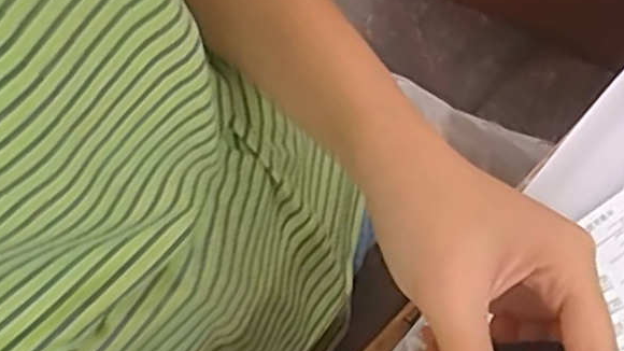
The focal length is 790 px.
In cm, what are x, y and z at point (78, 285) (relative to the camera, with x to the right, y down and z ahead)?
(-9.1, 4.3, 33.2)

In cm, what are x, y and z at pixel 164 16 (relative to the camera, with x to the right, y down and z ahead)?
(-5.3, -5.8, 29.6)

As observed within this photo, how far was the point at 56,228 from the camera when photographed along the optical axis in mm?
309

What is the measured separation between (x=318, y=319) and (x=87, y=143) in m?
0.213

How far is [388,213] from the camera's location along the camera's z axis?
0.300 metres

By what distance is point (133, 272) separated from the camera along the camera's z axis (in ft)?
1.124

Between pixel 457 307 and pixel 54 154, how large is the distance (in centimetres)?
15.1

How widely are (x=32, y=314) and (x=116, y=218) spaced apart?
4.8cm

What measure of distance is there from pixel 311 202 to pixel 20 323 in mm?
165

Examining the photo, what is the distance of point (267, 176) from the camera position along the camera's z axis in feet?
1.345

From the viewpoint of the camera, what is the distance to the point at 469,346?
26.7 cm

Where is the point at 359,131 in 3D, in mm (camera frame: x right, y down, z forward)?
(20, -18, 319)

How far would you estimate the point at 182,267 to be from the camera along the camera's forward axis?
1.199ft

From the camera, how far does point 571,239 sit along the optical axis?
0.271 metres

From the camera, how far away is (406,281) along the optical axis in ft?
0.934

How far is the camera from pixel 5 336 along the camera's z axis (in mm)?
323
